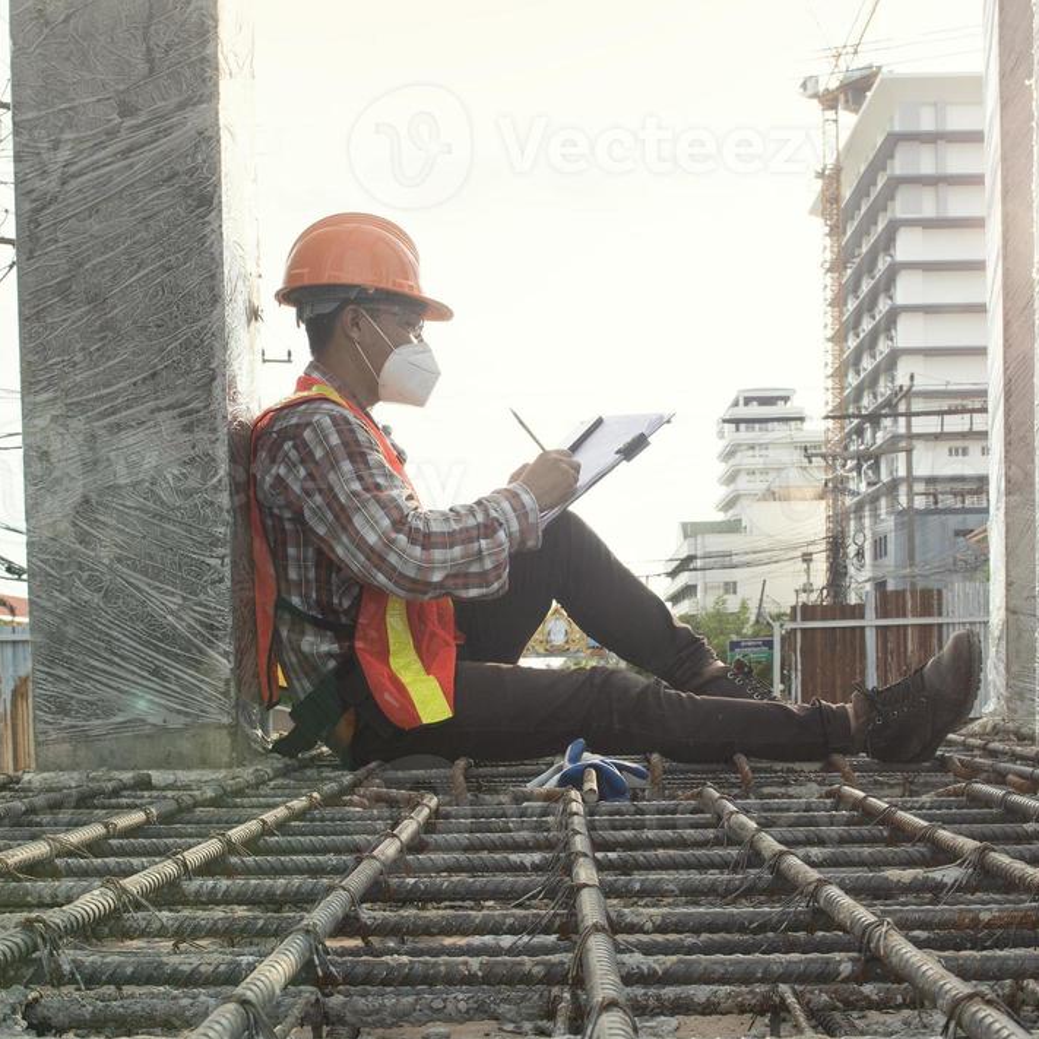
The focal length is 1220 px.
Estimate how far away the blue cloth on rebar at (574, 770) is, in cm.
310.0
